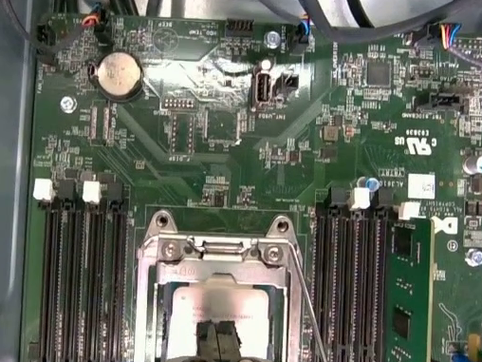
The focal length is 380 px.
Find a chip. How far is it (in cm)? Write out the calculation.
Pixel: (379, 69)
Endpoints: (366, 73), (390, 73)
Span in pixels = 390 - 366 = 24 px
Actual span ≈ 1.1 cm
Distance = focal length × actual span / span in pixels = 380 × 1.1 / 24 = 17.4 cm
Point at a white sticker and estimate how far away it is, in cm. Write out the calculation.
Pixel: (420, 183)
Endpoints: (408, 186), (435, 186)
Span in pixels = 435 - 408 = 27 px
Actual span ≈ 1.3 cm
Distance = focal length × actual span / span in pixels = 380 × 1.3 / 27 = 18.3 cm
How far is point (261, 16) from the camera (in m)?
0.191
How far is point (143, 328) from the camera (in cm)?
17.1
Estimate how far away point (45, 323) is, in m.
0.171
